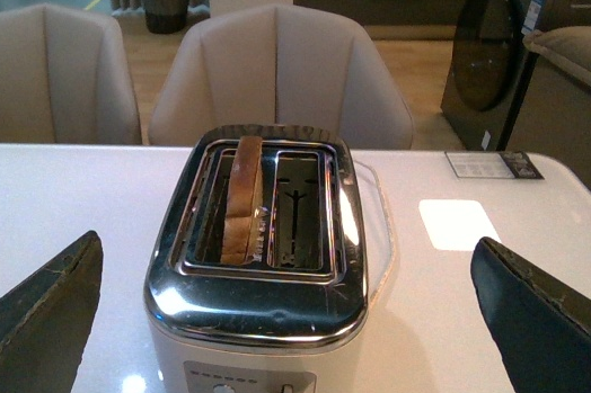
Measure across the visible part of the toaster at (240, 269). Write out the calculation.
True span ≈ 14.8 cm
Edges: (148, 269), (365, 269)
Span in the image = 365 - 148 = 217 px
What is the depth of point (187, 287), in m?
0.291
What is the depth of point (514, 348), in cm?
8.6
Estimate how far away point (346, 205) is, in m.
0.359
